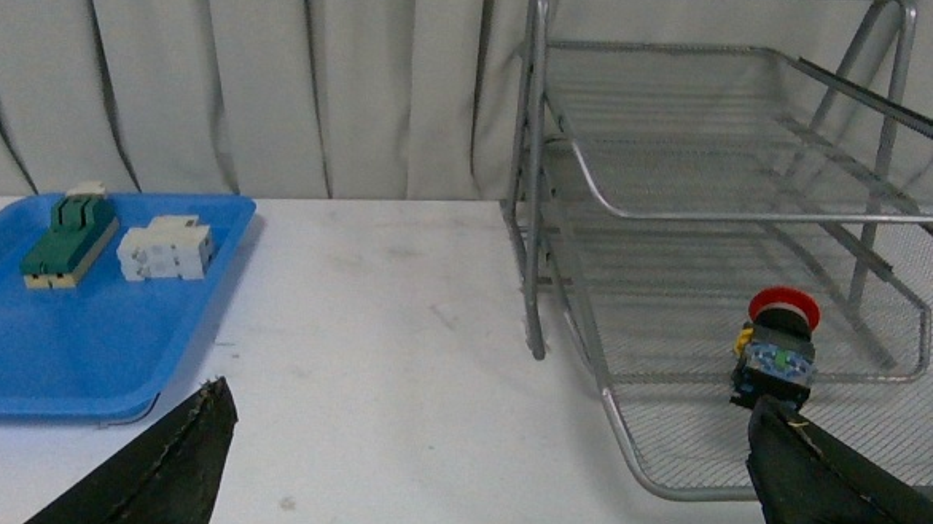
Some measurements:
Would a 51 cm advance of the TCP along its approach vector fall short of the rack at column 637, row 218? No
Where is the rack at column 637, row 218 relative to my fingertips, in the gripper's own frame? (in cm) Move 12.1 cm to the right, 10.3 cm down and 26.7 cm forward.
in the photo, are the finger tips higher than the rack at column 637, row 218 No.
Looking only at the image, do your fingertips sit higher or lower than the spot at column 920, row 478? In the image, the fingertips appear higher than the spot at column 920, row 478.
